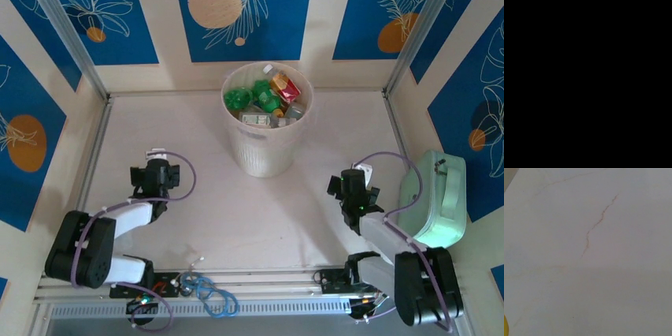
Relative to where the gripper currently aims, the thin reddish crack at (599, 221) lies 2 mm left and 5 mm up.
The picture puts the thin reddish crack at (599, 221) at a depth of 227 mm.
